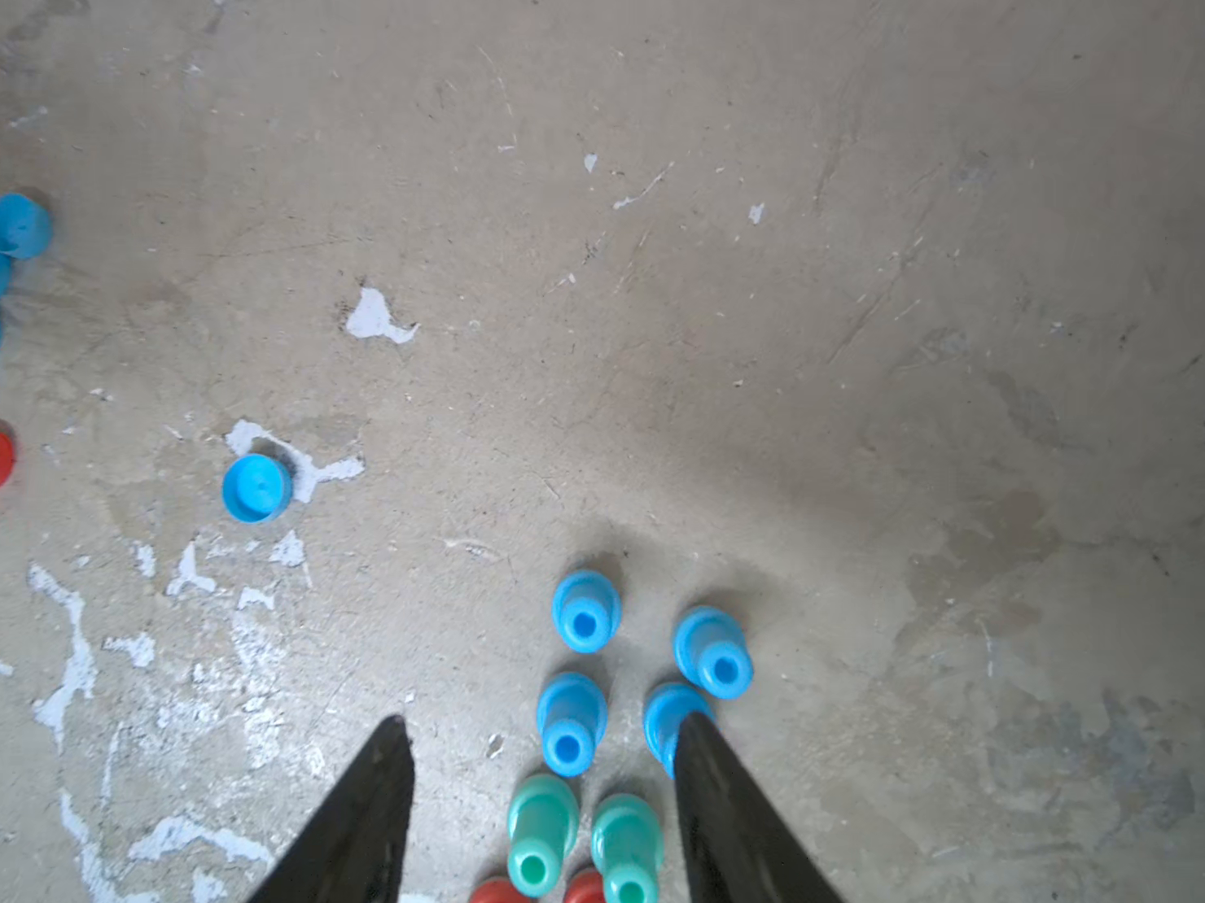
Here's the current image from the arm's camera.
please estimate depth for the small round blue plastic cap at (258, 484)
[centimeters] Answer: 23.1 centimeters, roughly.
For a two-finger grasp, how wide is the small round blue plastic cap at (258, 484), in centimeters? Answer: roughly 2.8 centimeters
